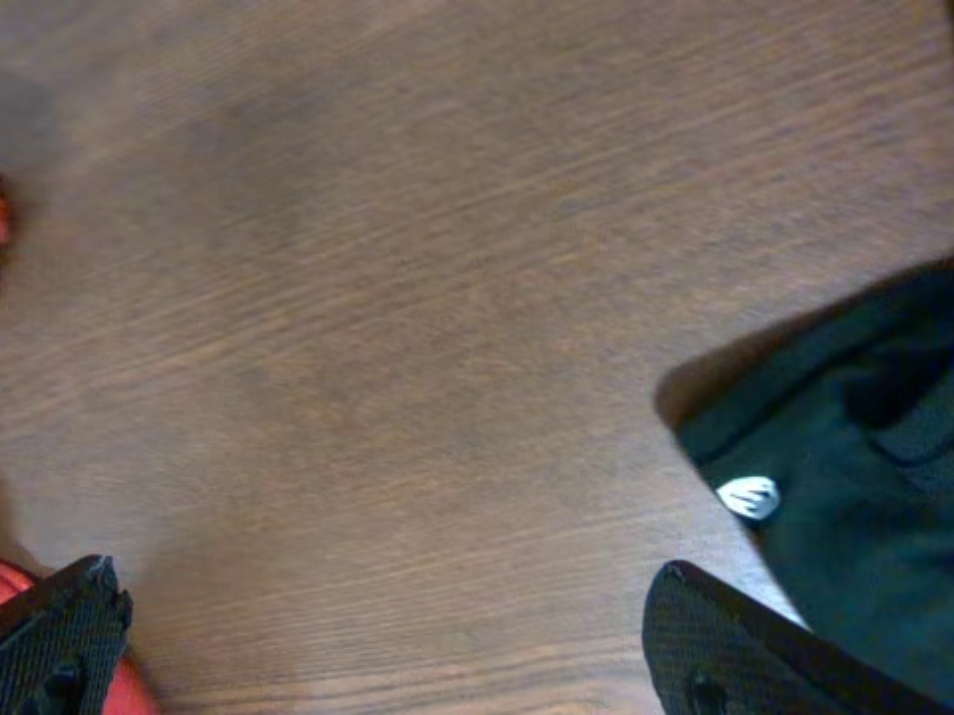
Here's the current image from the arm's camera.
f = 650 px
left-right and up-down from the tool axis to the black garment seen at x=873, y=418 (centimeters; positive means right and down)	[16, 3]
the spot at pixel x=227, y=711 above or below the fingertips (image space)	below
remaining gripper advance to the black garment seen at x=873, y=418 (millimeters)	111
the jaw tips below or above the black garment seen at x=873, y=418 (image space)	below
